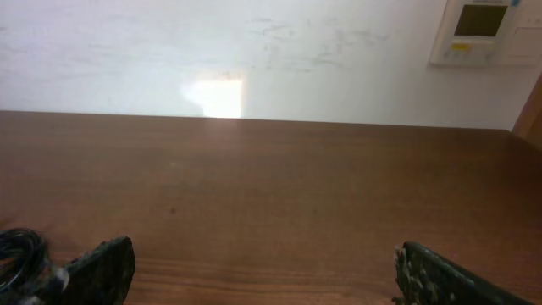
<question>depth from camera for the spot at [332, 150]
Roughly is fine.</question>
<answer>51 centimeters.</answer>
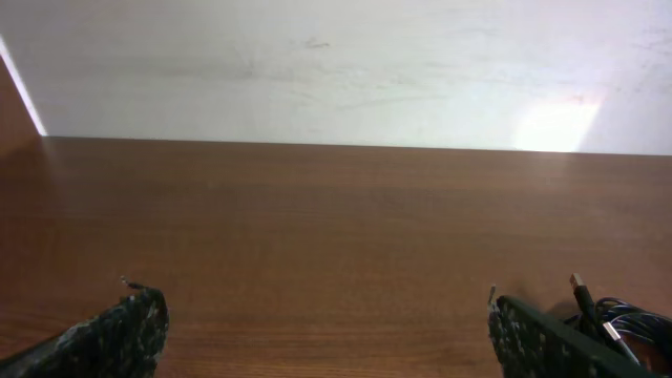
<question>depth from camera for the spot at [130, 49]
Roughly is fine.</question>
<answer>55 centimeters.</answer>
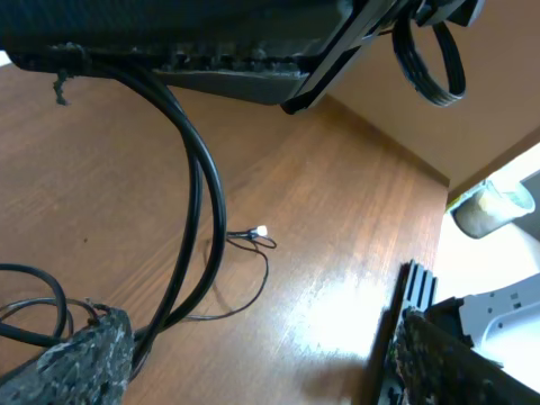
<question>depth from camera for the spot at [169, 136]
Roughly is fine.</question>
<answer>63 centimeters.</answer>
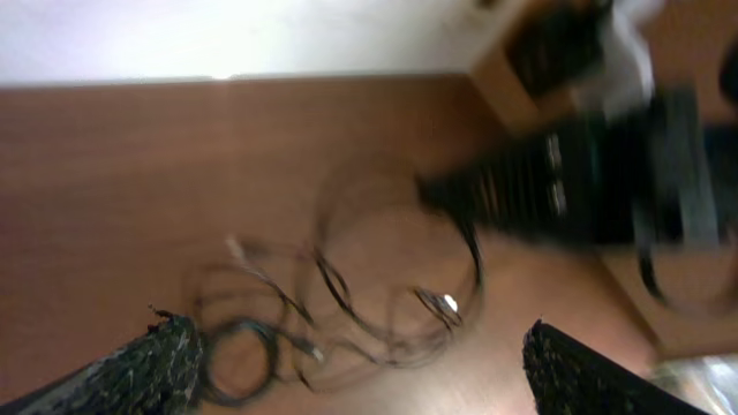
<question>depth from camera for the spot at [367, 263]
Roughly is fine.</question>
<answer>57 centimeters.</answer>
